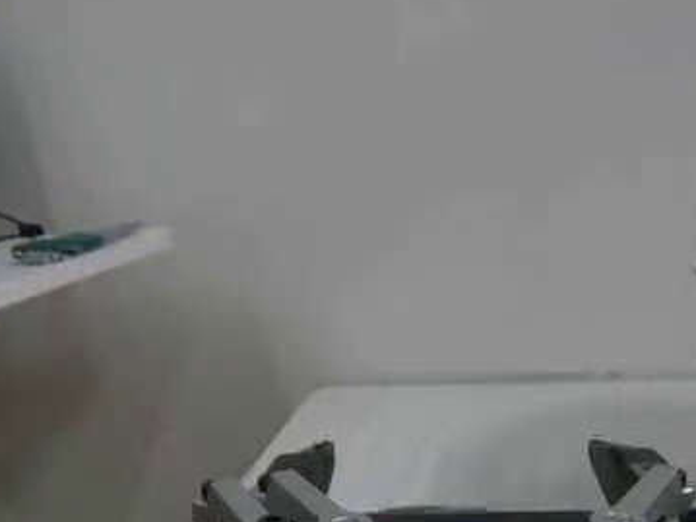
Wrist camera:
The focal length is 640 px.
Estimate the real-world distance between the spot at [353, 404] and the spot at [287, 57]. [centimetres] 37.8 centimetres
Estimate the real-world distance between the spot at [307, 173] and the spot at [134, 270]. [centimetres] 26.1 centimetres
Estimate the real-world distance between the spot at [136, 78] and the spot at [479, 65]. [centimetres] 39.0 centimetres
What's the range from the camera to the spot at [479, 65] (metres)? 0.642 metres
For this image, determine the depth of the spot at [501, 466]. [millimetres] 525 millimetres
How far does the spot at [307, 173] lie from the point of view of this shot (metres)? 0.725 metres
